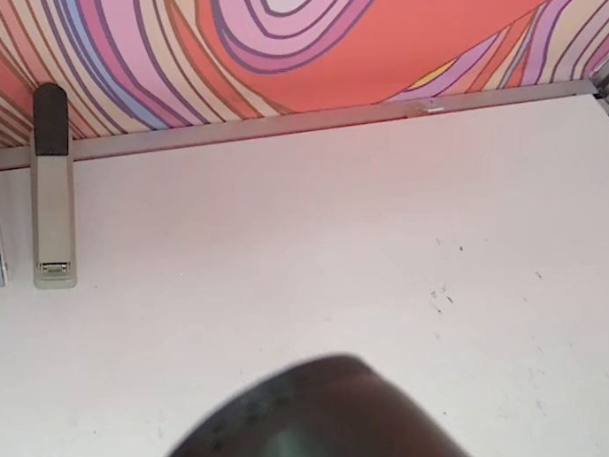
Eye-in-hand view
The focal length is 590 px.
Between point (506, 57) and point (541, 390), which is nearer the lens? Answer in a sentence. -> Of the two, point (541, 390) and point (506, 57), the one nearest the camera is point (541, 390).
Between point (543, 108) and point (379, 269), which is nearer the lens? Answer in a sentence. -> Of the two, point (379, 269) and point (543, 108), the one nearest the camera is point (379, 269).
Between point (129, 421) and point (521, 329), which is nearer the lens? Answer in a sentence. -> Of the two, point (521, 329) and point (129, 421), the one nearest the camera is point (129, 421).
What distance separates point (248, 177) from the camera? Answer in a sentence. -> Point (248, 177) is at a depth of 54.4 cm.
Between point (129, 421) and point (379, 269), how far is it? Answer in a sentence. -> Measured point to point, point (379, 269) and point (129, 421) are 24.8 cm apart.
